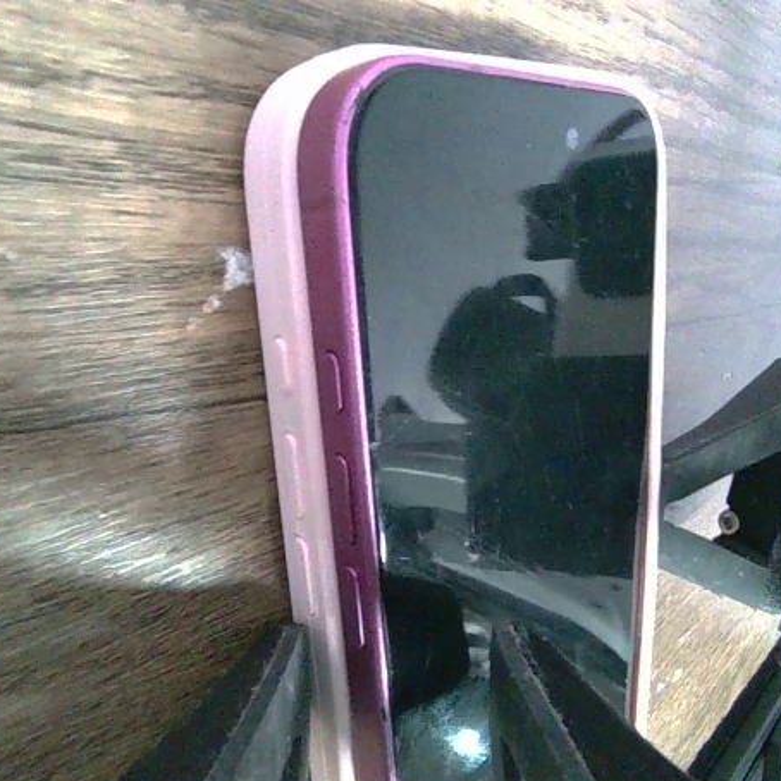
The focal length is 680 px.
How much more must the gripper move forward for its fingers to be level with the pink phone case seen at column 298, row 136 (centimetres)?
0.9

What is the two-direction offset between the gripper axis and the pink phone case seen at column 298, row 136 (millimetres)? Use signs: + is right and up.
-11, 68

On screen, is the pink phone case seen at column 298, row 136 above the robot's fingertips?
yes

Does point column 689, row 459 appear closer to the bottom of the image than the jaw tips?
no

